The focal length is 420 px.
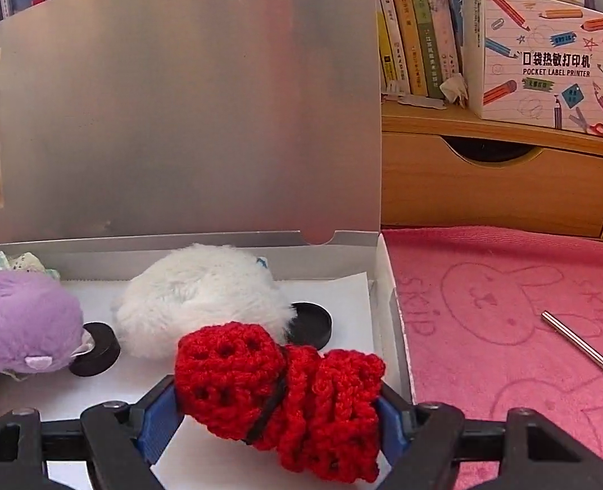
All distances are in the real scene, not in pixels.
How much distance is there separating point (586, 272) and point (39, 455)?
0.329 metres

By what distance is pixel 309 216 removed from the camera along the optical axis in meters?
0.257

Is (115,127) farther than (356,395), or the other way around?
(115,127)

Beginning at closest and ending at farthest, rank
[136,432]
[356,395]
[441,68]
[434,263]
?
[136,432] → [356,395] → [434,263] → [441,68]

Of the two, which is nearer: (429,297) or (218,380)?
(218,380)

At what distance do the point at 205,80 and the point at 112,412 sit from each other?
0.215 m

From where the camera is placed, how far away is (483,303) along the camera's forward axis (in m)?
0.239

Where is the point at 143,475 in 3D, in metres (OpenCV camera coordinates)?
(-0.027, 0.040, 0.061)

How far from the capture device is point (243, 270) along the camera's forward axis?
20.6cm

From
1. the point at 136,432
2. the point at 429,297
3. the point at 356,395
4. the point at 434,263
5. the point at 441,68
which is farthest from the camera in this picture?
the point at 441,68

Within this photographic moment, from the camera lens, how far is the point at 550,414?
16.7 cm

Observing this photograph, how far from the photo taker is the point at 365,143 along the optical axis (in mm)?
240

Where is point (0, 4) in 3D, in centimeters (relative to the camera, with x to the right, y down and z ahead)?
(-24.0, -20.9, 23.6)

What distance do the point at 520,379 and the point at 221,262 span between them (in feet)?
0.548

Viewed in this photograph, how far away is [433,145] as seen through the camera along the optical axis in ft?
0.891

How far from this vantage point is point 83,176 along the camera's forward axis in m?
0.269

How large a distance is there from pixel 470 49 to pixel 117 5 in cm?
25.3

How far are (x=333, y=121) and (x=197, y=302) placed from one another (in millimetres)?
131

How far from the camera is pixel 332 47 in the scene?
23.0 centimetres

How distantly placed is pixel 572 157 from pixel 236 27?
9.82 inches

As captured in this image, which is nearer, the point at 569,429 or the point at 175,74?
the point at 569,429

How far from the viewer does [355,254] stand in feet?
0.803

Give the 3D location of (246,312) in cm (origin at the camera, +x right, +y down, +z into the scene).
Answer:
(-2.5, 3.0, 18.7)
